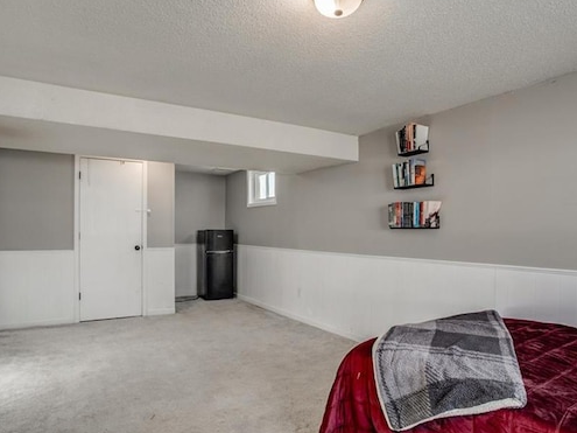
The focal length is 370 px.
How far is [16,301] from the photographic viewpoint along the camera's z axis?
420cm

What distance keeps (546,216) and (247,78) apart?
2.28 metres

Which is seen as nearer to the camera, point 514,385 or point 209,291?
point 514,385

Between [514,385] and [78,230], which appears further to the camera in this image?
[78,230]

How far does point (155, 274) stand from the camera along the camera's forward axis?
5069mm

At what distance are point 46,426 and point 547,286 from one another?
336 cm

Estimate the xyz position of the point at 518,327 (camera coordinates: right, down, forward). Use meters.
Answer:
(1.41, 0.69, 2.36)

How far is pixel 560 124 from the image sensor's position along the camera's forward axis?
2.64m

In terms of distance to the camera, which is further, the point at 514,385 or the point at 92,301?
the point at 92,301

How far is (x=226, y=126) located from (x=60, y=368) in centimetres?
253

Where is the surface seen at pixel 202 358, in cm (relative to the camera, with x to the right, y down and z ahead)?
(-80, 131, 331)

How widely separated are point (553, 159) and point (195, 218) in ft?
17.3

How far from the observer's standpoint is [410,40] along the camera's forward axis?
2.12 m

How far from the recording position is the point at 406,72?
2555 mm

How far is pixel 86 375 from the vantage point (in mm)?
2878

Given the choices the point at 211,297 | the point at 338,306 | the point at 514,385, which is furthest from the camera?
the point at 211,297

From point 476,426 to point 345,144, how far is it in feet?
10.0

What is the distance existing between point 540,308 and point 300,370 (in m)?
1.82

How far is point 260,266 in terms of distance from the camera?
227 inches

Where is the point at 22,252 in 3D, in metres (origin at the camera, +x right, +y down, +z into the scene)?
(-3.21, 0.44, 4.25)

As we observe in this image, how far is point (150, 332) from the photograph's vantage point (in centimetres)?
418

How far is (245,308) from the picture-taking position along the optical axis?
5.51 meters

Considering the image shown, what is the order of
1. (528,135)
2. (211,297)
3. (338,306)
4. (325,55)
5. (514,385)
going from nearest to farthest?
(514,385)
(325,55)
(528,135)
(338,306)
(211,297)
